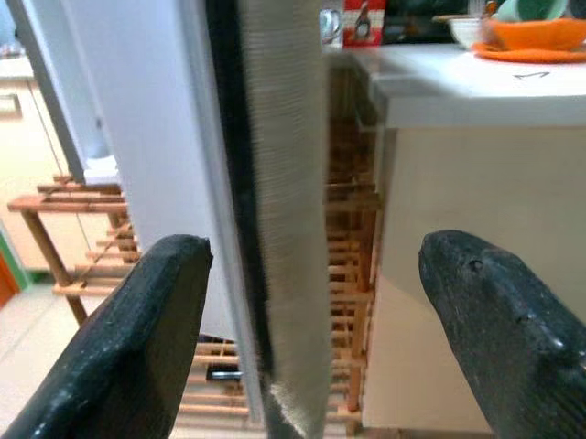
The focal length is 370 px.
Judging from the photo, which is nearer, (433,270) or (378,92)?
(433,270)

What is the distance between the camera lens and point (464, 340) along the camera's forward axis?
0.080 meters

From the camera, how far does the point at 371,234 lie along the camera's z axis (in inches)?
23.52

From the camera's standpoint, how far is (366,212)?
1.926 feet

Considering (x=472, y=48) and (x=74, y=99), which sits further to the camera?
(x=472, y=48)

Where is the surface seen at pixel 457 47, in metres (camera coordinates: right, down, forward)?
(0.384, -0.399, 0.860)

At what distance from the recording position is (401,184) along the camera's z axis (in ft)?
1.678

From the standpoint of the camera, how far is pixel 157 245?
86 mm

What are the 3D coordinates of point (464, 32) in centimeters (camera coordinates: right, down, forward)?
(38.5, -41.5, 82.4)

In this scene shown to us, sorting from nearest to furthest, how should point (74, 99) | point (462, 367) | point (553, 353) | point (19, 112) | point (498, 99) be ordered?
point (553, 353) → point (462, 367) → point (498, 99) → point (74, 99) → point (19, 112)

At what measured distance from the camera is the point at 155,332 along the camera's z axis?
0.063m

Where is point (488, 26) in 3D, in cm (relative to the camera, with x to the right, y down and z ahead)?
(38.6, -37.7, 72.6)

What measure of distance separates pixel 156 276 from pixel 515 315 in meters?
0.065

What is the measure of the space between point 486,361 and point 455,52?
86.6cm

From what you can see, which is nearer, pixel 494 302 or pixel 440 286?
pixel 494 302

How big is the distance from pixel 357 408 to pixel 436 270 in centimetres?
86.0

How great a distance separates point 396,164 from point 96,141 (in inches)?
20.37

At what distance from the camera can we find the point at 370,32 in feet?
2.868

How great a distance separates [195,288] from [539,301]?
0.228 ft

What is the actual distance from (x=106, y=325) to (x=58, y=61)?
2.141 ft

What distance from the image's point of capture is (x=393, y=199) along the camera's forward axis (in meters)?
0.526

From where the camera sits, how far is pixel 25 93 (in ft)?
3.371

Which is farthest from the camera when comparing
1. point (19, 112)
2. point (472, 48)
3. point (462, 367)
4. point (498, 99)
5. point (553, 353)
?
point (19, 112)
